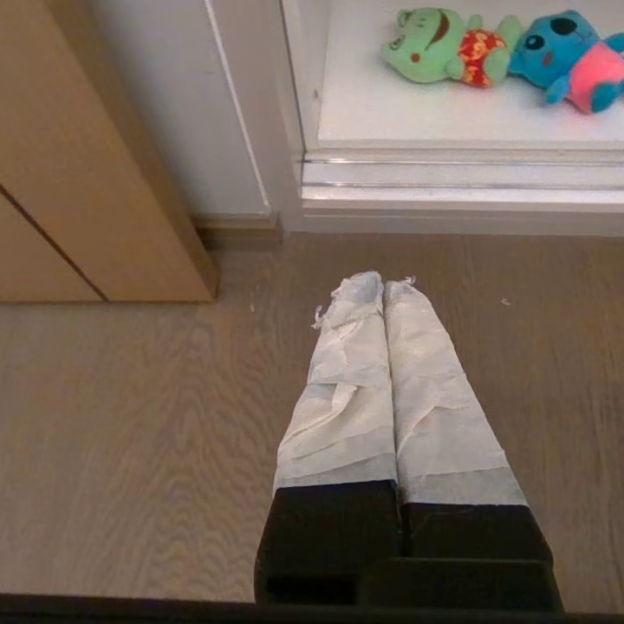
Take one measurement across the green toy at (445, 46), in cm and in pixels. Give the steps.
Physical size ≈ 17.2 cm
Edges: (391, 41), (510, 53)
Size in pixels = √((510 − 391)² + (53 − 41)²) = 120 px
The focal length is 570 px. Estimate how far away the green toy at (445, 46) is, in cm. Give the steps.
Depth = focal length × physical size ÷ size in pixels = 570 × 17.2 ÷ 120 = 81.7 cm
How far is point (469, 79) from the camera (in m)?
0.825
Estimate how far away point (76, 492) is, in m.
0.716
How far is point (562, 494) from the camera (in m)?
0.676
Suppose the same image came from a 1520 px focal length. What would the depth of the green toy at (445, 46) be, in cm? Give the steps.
Depth = focal length × physical size ÷ size in pixels = 1520 × 17.2 ÷ 120 = 217.9 cm
